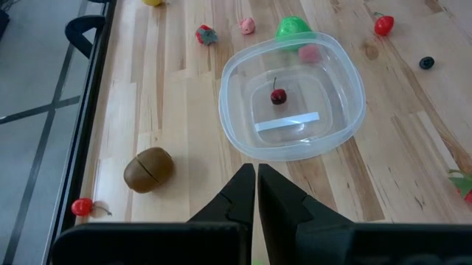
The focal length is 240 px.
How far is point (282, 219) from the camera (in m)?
0.068
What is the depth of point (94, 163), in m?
0.388
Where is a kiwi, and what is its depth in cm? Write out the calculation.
Pixel: (148, 168)
Edge pixels: (126, 184), (169, 156)
Size in pixels = √((169 - 126)² + (184 - 156)²) = 51 px
Physical size ≈ 6.3 cm
Distance = focal length × physical size / size in pixels = 240 × 6.3 / 51 = 29.6 cm
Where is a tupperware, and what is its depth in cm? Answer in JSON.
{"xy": [293, 99], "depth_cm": 34.6}
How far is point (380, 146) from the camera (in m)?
0.287
